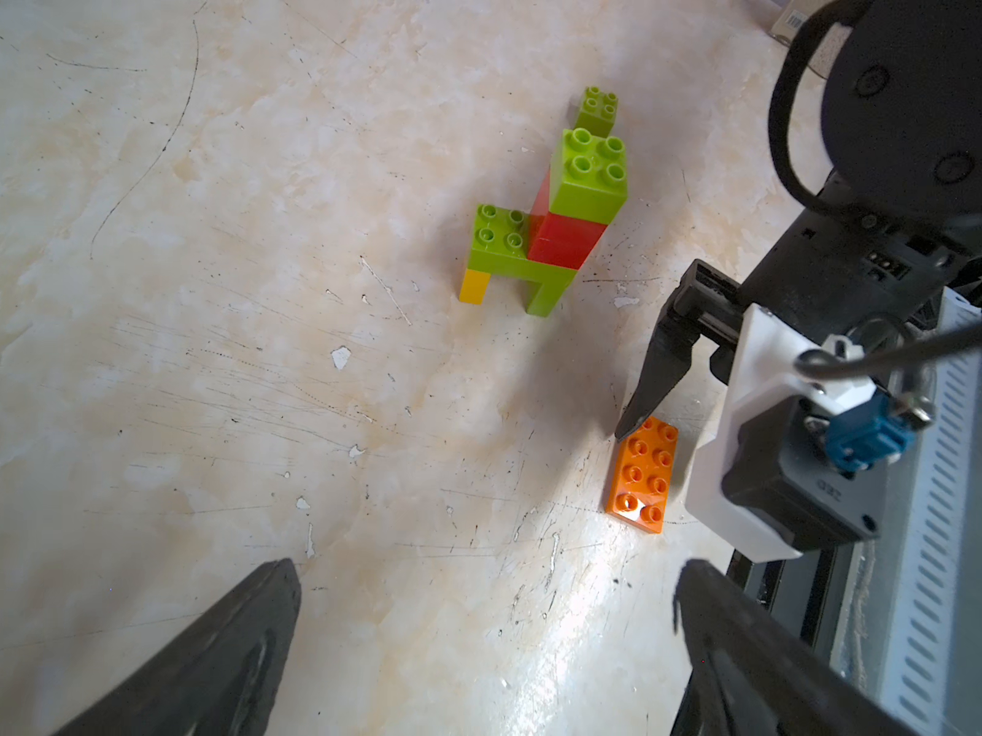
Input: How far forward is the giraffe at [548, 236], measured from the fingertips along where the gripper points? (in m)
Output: ~0.154 metres
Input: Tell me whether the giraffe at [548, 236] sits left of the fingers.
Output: nope
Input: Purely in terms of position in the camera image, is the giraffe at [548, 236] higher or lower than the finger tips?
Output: higher
